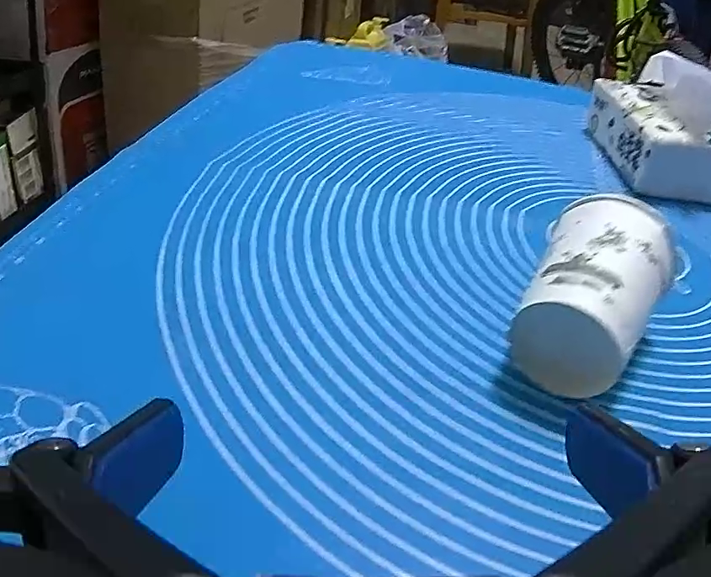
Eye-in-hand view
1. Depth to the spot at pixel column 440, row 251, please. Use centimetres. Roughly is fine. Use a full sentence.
The camera sees the spot at pixel column 440, row 251 at a depth of 35 cm.
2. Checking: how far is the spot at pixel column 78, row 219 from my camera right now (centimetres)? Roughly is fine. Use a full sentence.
The spot at pixel column 78, row 219 has a depth from the camera of 34 cm.
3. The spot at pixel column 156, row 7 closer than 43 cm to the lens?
no
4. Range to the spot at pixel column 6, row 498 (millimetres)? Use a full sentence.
Relative to the camera, the spot at pixel column 6, row 498 sits at a depth of 86 mm.
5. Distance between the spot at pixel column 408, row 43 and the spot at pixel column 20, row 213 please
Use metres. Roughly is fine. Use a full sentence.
Going straight from the spot at pixel column 408, row 43 to the spot at pixel column 20, row 213 covers 1.25 m.
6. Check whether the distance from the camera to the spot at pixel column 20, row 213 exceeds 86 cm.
yes
